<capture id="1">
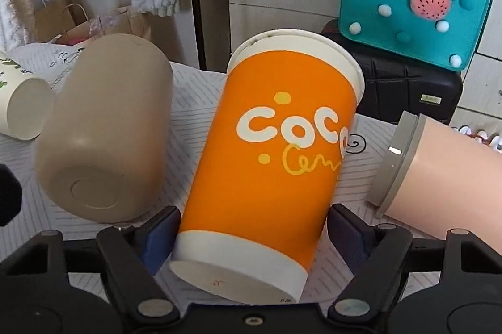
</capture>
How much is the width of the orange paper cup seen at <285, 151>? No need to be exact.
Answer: ~0.06 metres
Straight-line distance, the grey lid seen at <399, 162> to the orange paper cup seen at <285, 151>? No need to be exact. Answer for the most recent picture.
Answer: ~0.06 metres
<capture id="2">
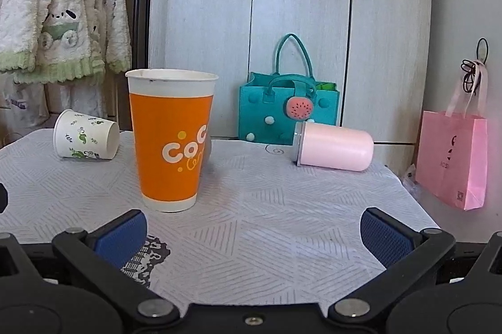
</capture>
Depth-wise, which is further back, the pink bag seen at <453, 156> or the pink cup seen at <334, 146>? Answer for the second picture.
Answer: the pink bag
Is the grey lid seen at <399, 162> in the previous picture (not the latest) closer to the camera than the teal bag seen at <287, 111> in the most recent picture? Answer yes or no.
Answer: yes
